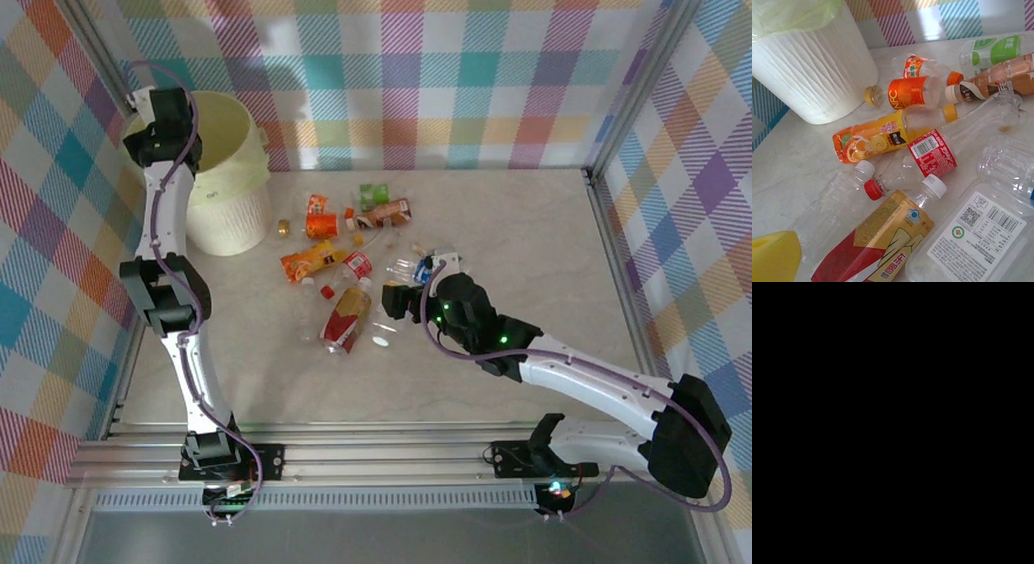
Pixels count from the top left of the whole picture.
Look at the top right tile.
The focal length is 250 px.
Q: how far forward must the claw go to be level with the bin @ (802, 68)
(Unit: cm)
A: Roughly 38.1 cm
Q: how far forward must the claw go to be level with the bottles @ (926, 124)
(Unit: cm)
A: Roughly 28.1 cm
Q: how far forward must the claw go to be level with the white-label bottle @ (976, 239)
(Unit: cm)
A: Roughly 10.8 cm
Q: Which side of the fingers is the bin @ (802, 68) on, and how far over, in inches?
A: 8.2 in left
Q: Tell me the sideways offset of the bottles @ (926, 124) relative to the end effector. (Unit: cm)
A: 1.1 cm right
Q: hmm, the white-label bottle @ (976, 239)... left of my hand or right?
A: Right
